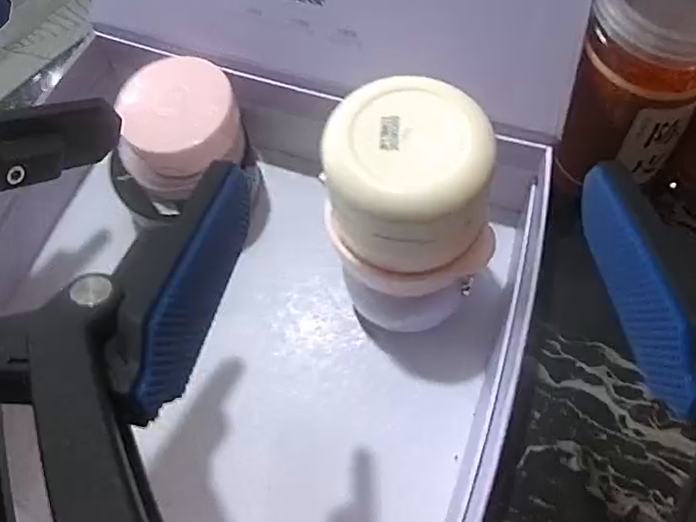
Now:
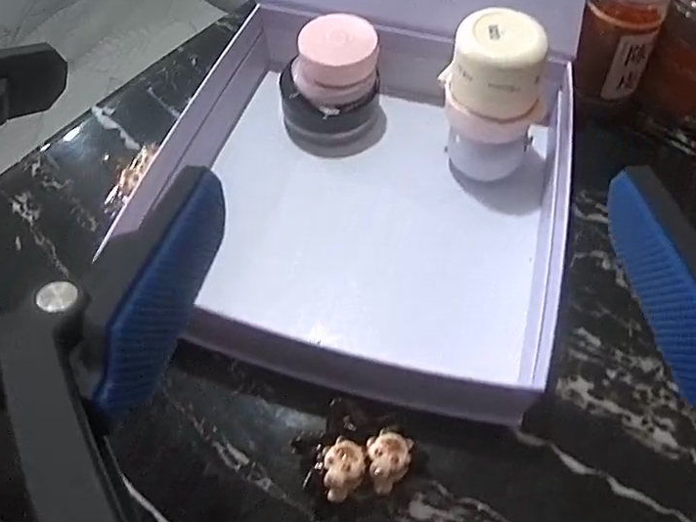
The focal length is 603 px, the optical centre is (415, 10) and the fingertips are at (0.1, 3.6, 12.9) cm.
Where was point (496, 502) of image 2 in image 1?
out of view
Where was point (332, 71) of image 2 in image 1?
[159, 159]
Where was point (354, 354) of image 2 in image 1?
out of view
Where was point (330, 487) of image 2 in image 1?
out of view
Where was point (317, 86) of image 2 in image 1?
[148, 172]
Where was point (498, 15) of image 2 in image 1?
[405, 93]
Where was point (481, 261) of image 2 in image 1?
[380, 452]
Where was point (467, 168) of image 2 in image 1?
[369, 312]
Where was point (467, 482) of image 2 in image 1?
out of view
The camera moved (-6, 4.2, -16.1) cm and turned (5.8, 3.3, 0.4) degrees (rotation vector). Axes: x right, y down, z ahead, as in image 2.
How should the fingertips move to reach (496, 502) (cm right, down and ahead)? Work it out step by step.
Same point in image 1: out of view, so can't triangulate
Depth: about 21.4 cm
Right of the camera: about 3.8 cm
Down from the camera: about 23.5 cm
From the fingertips = (right, down, depth) - fingertips = (3.8, 23.5, 21.4) - (0.1, 3.6, 12.9) = (3.7, 19.9, 8.5) cm
Between the fingers? no
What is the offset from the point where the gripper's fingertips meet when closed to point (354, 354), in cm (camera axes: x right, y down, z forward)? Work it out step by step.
Same point in image 1: out of view, so can't triangulate
Depth: about 22.5 cm
Right of the camera: about -2.6 cm
Down from the camera: about 14.6 cm
From the fingertips = (right, down, depth) - fingertips = (-2.6, 14.6, 22.5) - (0.1, 3.6, 12.9) = (-2.7, 11.0, 9.6) cm
Between the fingers? no
